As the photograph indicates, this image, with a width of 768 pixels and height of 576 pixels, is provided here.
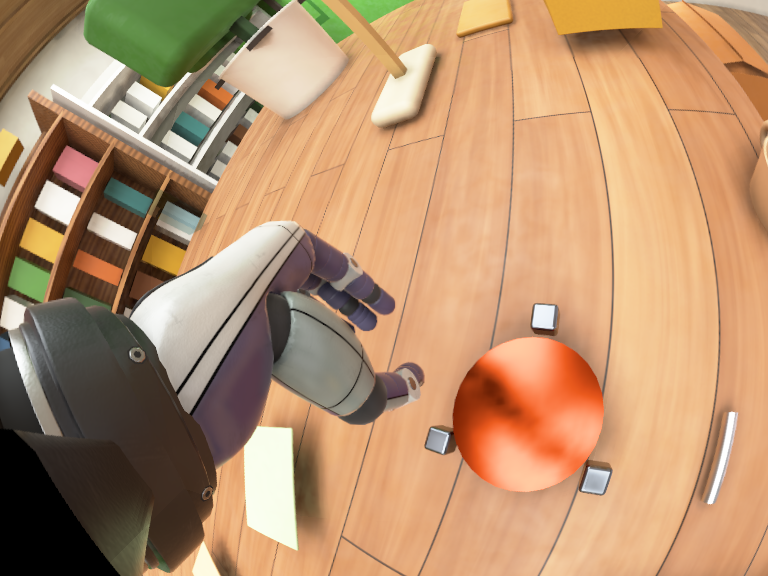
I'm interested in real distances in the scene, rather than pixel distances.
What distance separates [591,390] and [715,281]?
171 millimetres

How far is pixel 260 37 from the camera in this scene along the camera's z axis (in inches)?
23.14

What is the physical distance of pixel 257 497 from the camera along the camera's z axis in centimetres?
30.7

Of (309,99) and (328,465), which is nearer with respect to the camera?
(328,465)

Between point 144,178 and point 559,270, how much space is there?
7.632 ft

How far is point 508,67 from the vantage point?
0.37m

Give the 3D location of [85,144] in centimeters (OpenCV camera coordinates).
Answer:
(-197.0, -94.7, 106.8)

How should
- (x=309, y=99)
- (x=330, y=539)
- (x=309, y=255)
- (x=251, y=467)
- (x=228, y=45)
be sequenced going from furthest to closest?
(x=228, y=45) > (x=309, y=99) > (x=251, y=467) > (x=330, y=539) > (x=309, y=255)

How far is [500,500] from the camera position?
0.652ft

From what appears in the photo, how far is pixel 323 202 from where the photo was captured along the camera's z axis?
53.4 cm

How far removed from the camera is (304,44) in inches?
27.50

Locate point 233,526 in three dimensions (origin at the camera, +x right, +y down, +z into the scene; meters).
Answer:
(-0.288, 0.456, 0.385)

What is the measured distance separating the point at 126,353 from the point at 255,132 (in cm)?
156.2

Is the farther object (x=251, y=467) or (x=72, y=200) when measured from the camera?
(x=72, y=200)

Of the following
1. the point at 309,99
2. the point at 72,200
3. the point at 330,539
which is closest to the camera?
the point at 330,539

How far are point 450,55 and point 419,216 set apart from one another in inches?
16.91

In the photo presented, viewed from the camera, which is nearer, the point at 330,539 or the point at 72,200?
the point at 330,539

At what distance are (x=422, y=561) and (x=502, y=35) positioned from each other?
0.84m

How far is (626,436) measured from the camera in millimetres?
158

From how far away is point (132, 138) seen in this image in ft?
3.86

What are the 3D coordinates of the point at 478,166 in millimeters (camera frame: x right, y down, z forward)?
(120, -155, 343)

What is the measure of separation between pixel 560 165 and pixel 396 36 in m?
0.82

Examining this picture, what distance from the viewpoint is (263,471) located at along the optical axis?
31.6 cm
